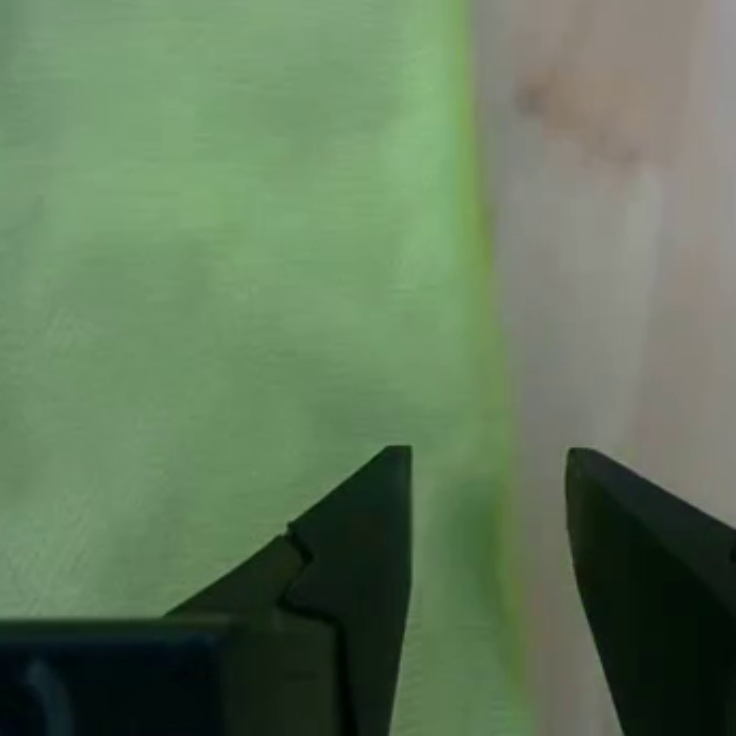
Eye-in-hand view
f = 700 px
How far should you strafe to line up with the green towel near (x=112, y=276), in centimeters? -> 6.1 to the left
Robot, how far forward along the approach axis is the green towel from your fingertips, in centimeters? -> 1.4
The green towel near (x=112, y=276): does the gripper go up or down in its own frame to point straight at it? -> up
